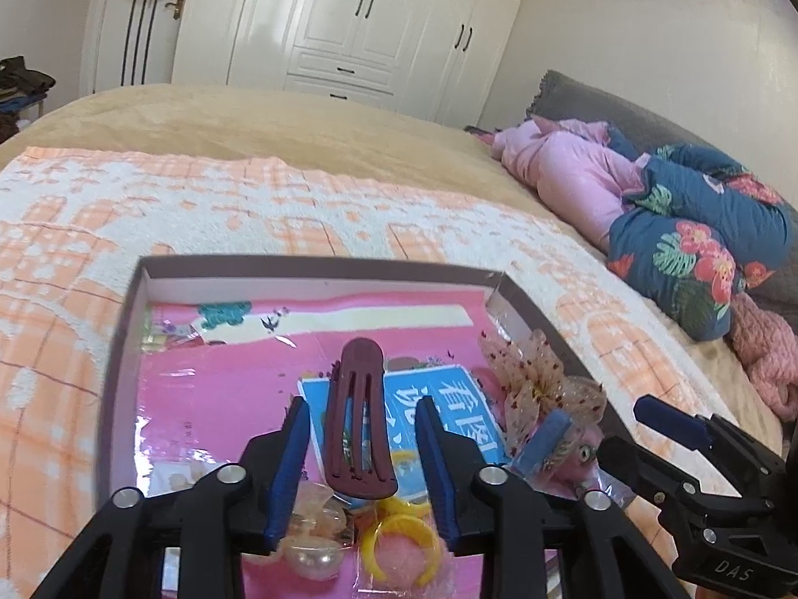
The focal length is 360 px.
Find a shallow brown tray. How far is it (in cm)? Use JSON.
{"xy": [121, 359], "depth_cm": 14.8}
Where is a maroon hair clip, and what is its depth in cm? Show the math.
Location: (361, 417)
Opposite edges: (324, 423), (385, 417)
Apparent size = sqrt((385 - 324)**2 + (423 - 417)**2) = 61 px
Real size ~ 3.1 cm
Distance = focal length * real size / apparent size = 360 * 3.1 / 61 = 18.3 cm
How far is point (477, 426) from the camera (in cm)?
21.3
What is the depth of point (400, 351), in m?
0.247
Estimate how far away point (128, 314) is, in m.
0.165
